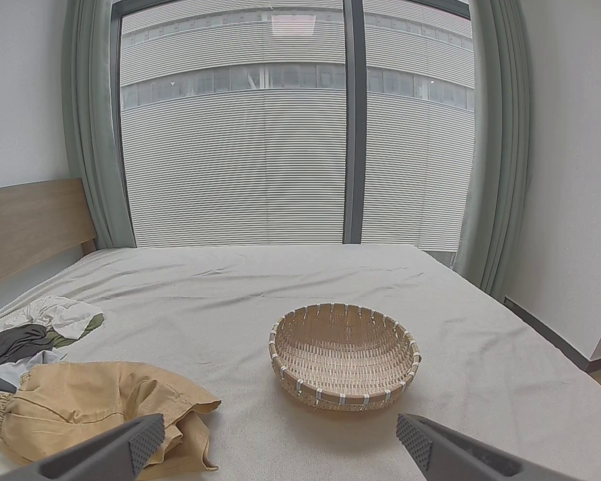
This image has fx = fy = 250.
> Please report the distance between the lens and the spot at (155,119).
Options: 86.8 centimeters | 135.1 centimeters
135.1 centimeters
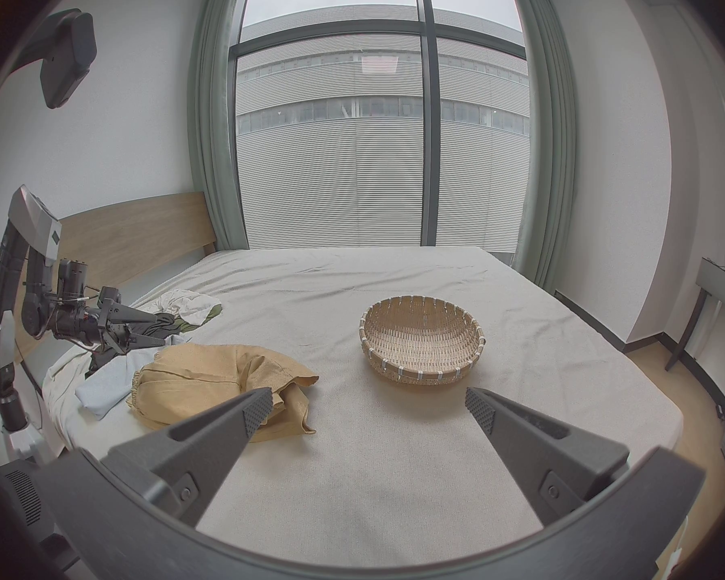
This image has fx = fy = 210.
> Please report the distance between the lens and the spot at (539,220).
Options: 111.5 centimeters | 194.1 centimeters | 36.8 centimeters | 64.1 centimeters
111.5 centimeters
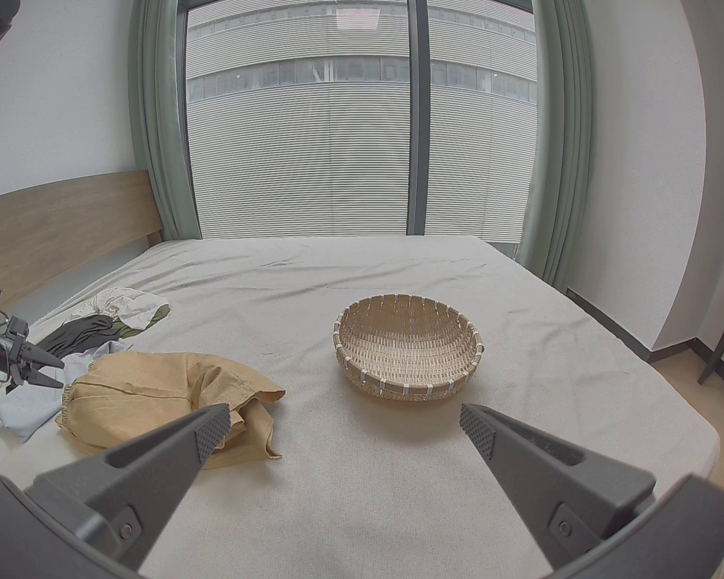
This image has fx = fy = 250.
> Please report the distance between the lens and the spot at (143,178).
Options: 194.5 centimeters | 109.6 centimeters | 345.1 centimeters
109.6 centimeters
